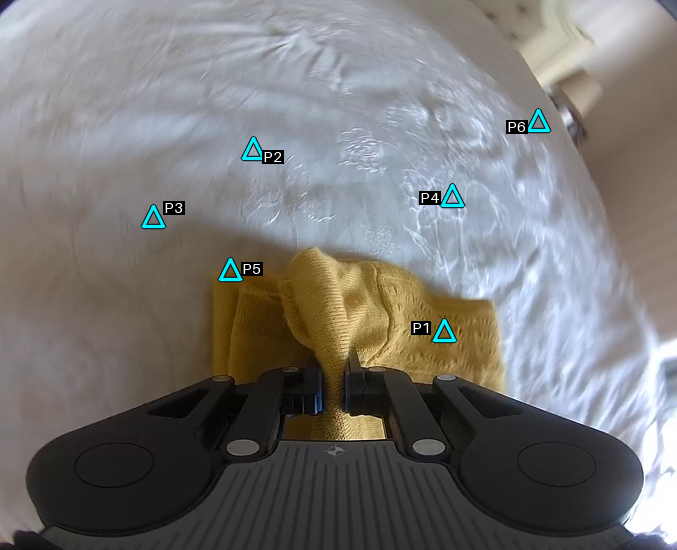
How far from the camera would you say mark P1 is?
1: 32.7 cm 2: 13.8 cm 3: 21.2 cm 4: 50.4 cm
3

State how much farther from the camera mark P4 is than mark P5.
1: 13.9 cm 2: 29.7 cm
1

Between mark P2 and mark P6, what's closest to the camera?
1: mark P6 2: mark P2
2

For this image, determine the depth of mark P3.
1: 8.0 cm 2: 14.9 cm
2

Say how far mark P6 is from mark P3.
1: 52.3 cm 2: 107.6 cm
2

